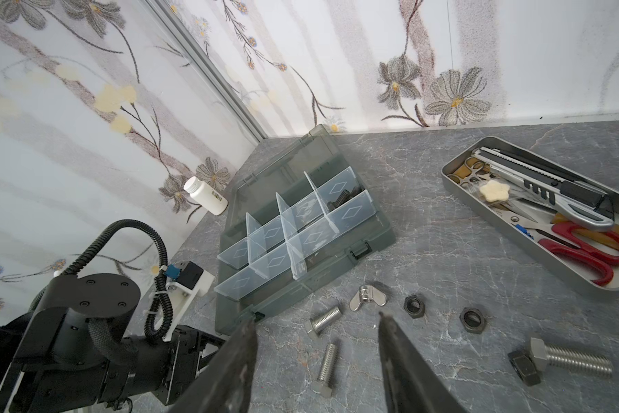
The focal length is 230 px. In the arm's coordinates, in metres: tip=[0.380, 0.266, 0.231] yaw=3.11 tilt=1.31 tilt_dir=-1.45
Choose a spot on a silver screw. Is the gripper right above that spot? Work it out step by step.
Silver screw: at (322, 389)
Where the gripper would land: (423, 401)
Offset right in the image ≈ -0.100 m
Offset up in the image ≈ 0.015 m
Image right, in the arm's axes = (cos(yaw), sin(yaw)) = (cos(3.11), sin(3.11)) = (-1.000, 0.032)
Image up, in the arm's axes = (-sin(yaw), cos(yaw)) = (-0.032, -1.000)
Move = offset right · image right + offset up · image up = -0.100 · (-1.000, 0.032) + 0.015 · (-0.032, -1.000) = (0.100, -0.018) m
Goal = tip + move = (0.380, 0.266) + (0.100, -0.018) = (0.480, 0.248) m
Length of the move = √(0.100² + (-0.018)²) = 0.102 m
Lined up (within 0.02 m)? 0.102 ≥ 0.02, so no
